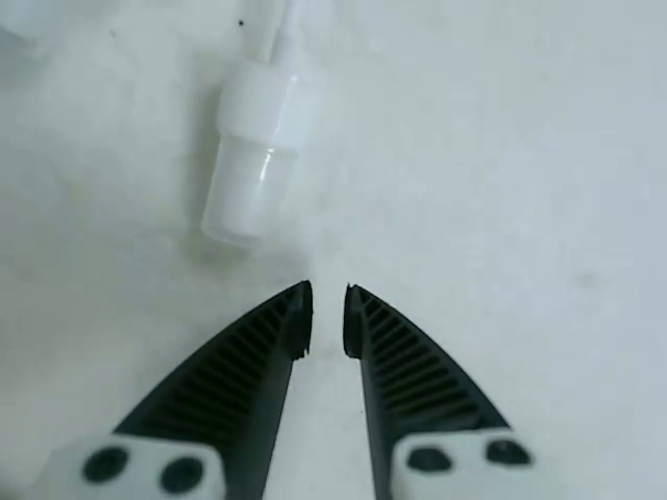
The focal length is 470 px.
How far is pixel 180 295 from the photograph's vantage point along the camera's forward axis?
0.451 ft

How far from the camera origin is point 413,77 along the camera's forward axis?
142mm

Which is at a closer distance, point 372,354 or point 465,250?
point 372,354

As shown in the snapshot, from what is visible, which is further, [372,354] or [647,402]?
[647,402]

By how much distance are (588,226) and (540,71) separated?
0.188 feet

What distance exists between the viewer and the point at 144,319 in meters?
0.14

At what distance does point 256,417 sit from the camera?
0.303 feet

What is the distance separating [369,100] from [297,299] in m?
0.06

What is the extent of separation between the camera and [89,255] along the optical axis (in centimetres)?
12.9

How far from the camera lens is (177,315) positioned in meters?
0.14

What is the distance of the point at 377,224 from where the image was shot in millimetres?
149

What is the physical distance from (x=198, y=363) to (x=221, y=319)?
43 millimetres

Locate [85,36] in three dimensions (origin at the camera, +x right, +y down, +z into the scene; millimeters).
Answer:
(-65, -54, 119)

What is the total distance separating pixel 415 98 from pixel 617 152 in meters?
0.08

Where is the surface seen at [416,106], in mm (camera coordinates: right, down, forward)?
(22, -44, 144)

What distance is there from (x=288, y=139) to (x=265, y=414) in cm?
6.6

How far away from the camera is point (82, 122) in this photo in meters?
0.12

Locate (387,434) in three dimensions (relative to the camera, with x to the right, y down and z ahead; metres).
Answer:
(0.008, 0.033, 0.084)

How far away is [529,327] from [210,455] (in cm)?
13.2

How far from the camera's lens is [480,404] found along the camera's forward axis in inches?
3.53

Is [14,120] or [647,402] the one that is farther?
[647,402]
